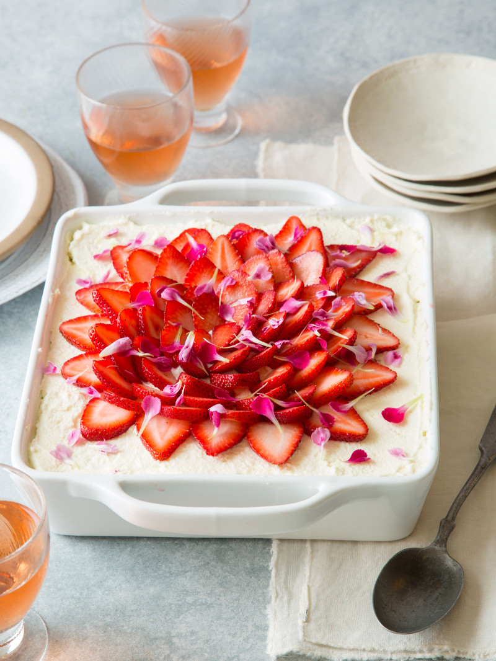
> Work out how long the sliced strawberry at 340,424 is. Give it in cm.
3.6 centimeters
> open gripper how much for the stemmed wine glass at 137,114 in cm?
8.2 centimeters
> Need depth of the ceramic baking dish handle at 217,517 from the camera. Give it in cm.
60.1 centimeters
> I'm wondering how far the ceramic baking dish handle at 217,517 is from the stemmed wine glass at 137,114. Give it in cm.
31.2 centimeters
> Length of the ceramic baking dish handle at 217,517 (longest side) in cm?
16.0 centimeters
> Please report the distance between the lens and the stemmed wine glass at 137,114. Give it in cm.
77.2 centimeters
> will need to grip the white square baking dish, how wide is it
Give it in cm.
24.3 centimeters
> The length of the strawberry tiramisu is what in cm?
22.9 centimeters
